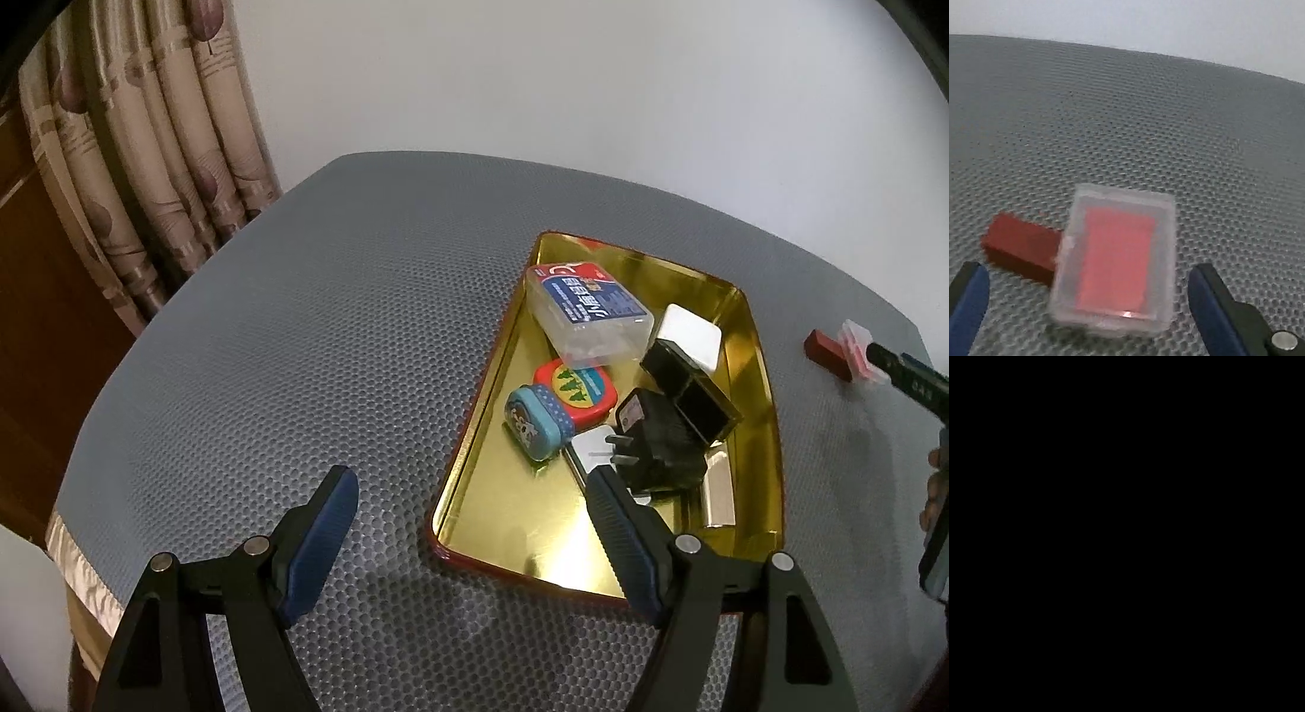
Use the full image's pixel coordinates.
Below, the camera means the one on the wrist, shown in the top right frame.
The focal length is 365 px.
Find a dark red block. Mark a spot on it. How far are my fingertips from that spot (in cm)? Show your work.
Where the fingertips would meet: at (1087, 266), depth ~ 12.9 cm
Dark red block: at (1020, 246), depth ~ 17.2 cm
Ahead = object depth - fingertip depth = 17.2 - 12.9 = 4.3 cm
Right of the fingertips ~ -3.2 cm
Down from the fingertips ~ 0.2 cm
Distance = sqrt(ahead**2 + right**2 + down**2) = sqrt(4.3**2 + (-3.2)**2 + 0.2**2) = 5.4 cm
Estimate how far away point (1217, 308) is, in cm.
8.7
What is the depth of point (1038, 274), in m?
0.169
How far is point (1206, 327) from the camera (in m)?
0.093
